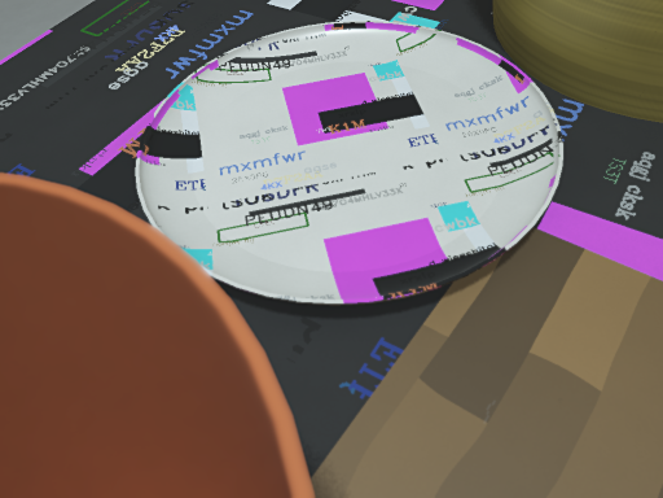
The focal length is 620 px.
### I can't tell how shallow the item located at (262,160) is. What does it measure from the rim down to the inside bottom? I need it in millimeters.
10

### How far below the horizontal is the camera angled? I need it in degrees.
50

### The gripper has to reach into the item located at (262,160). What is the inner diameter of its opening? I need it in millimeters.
166

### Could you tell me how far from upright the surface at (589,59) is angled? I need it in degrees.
7

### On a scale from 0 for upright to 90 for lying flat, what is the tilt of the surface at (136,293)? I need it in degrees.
0

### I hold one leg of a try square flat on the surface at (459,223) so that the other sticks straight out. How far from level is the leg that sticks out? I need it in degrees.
90

